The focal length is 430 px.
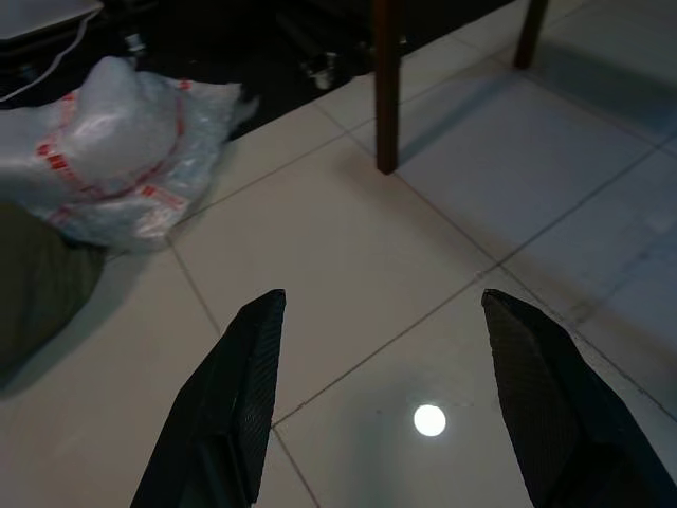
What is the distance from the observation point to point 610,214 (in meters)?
0.92

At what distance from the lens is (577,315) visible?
806 mm

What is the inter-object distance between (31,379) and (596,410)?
104.8 cm

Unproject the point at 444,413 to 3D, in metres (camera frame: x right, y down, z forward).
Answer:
(0.181, 0.284, 0.732)

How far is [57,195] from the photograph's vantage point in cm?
92.6

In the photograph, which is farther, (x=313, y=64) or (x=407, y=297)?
(x=313, y=64)

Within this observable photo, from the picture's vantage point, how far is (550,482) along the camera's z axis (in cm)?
7.6

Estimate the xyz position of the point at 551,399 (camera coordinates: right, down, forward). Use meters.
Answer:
(0.038, 0.027, 0.077)

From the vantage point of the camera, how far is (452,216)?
962 millimetres

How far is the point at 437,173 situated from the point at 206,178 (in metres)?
0.56

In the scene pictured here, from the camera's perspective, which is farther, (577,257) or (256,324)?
(577,257)

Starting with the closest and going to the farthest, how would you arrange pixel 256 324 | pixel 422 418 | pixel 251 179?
1. pixel 256 324
2. pixel 422 418
3. pixel 251 179

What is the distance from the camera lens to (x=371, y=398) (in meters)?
0.76

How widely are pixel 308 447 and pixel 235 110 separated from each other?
0.90 m

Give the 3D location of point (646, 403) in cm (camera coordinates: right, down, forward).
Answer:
(50.8, 25.9, 71.0)

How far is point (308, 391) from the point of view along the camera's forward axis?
0.78m

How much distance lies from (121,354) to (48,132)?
506mm

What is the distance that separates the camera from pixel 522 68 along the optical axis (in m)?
1.23

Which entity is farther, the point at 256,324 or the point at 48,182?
the point at 48,182

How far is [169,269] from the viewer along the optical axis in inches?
37.68

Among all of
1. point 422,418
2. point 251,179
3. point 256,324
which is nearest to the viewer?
point 256,324

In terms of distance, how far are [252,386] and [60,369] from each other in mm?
973

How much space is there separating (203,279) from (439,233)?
1.713 feet
